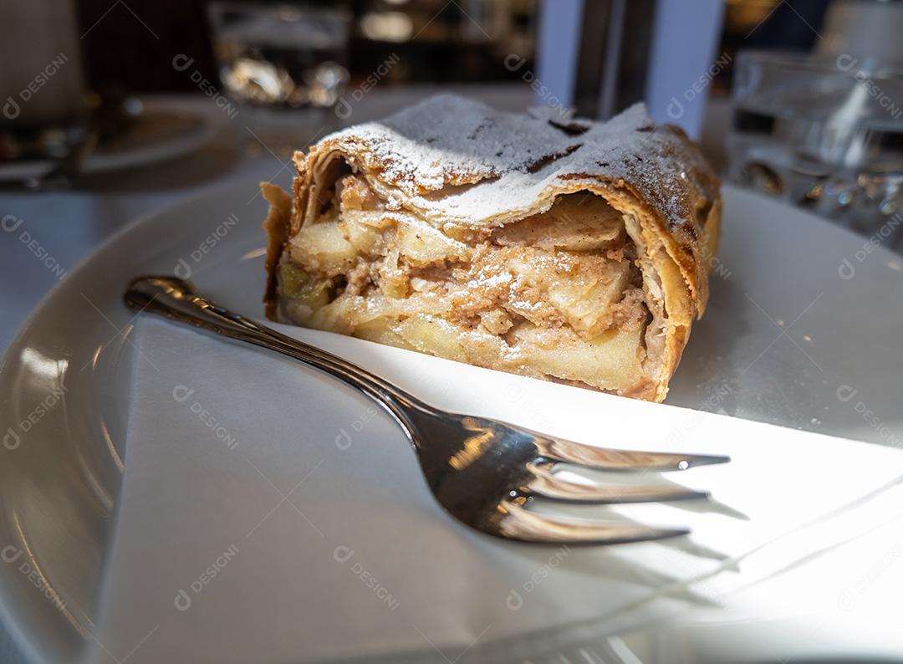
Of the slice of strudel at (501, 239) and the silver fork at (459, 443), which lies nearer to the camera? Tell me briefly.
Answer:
I'd say the silver fork.
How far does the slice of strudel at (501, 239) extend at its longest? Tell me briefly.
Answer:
It measures roughly 0.111 m.
